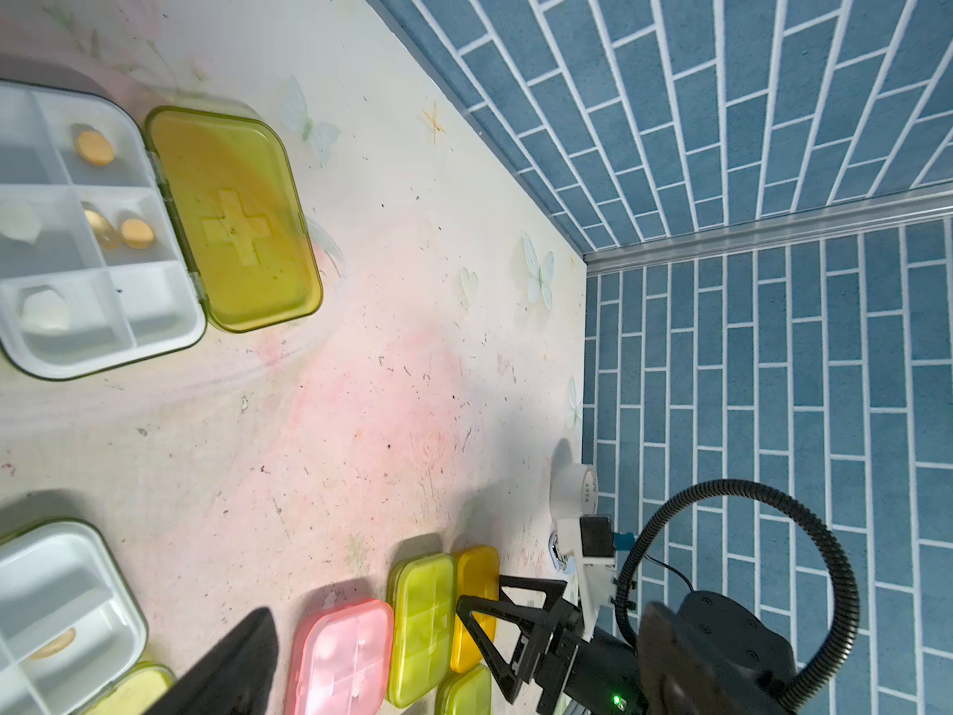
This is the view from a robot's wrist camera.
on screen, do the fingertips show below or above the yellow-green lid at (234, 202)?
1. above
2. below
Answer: 2. below
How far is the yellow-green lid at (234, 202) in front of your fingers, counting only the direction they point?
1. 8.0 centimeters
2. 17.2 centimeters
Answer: 2. 17.2 centimeters
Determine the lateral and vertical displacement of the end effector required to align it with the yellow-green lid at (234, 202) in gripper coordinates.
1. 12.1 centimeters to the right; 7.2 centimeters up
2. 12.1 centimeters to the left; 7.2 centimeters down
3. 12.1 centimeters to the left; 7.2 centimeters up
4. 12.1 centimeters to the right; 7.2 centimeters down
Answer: 3. 12.1 centimeters to the left; 7.2 centimeters up
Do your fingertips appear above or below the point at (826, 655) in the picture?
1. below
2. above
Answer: 2. above
